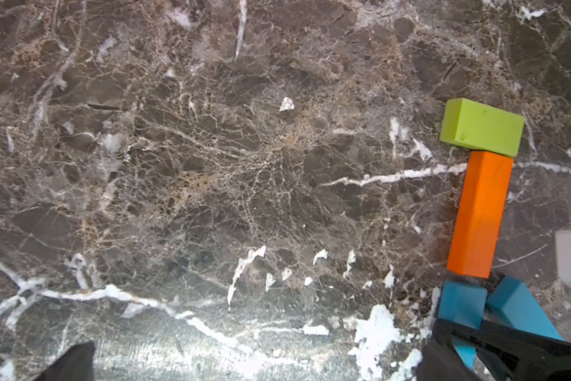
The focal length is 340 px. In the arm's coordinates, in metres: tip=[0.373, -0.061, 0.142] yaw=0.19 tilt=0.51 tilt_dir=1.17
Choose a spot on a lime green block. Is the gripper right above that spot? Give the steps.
Lime green block: at (478, 127)
Going straight down, the gripper lands at: (197, 247)
Offset right in the image ~ 0.203 m
Offset up in the image ~ 0.073 m
Image right, in the arm's axes = (cos(yaw), sin(yaw)) = (cos(0.19), sin(0.19)) = (0.982, 0.189)
Image up, in the arm's axes = (-sin(yaw), cos(yaw)) = (-0.189, 0.982)
Move = offset right * image right + offset up * image up = 0.203 * (0.982, 0.189) + 0.073 * (-0.189, 0.982) = (0.186, 0.110) m
New position = tip + move = (0.373, -0.061) + (0.186, 0.110) = (0.559, 0.049) m
Distance to move = sqrt(0.186**2 + 0.110**2) = 0.216 m
Lined up (within 0.02 m)? 0.216 >= 0.02, so no
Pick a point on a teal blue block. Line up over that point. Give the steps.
Teal blue block: at (512, 304)
Going straight down, the gripper lands at: (197, 247)
Offset right in the image ~ 0.246 m
Offset up in the image ~ -0.057 m
Image right, in the arm's axes = (cos(yaw), sin(yaw)) = (cos(0.19), sin(0.19)) = (0.982, 0.189)
Image up, in the arm's axes = (-sin(yaw), cos(yaw)) = (-0.189, 0.982)
Move = offset right * image right + offset up * image up = 0.246 * (0.982, 0.189) + (-0.057) * (-0.189, 0.982) = (0.252, -0.009) m
New position = tip + move = (0.373, -0.061) + (0.252, -0.009) = (0.625, -0.070) m
Distance to move = sqrt(0.252**2 + (-0.009)**2) = 0.252 m
Lined up to begin with (within 0.02 m)? 0.252 >= 0.02, so no
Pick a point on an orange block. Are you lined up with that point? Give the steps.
Orange block: at (488, 167)
Going straight down, the gripper lands at: (197, 247)
Offset right in the image ~ 0.215 m
Offset up in the image ~ 0.045 m
Image right, in the arm's axes = (cos(yaw), sin(yaw)) = (cos(0.19), sin(0.19)) = (0.982, 0.189)
Image up, in the arm's axes = (-sin(yaw), cos(yaw)) = (-0.189, 0.982)
Move = offset right * image right + offset up * image up = 0.215 * (0.982, 0.189) + 0.045 * (-0.189, 0.982) = (0.203, 0.085) m
New position = tip + move = (0.373, -0.061) + (0.203, 0.085) = (0.576, 0.024) m
Distance to move = sqrt(0.203**2 + 0.085**2) = 0.220 m
Lined up (within 0.02 m)? 0.220 >= 0.02, so no
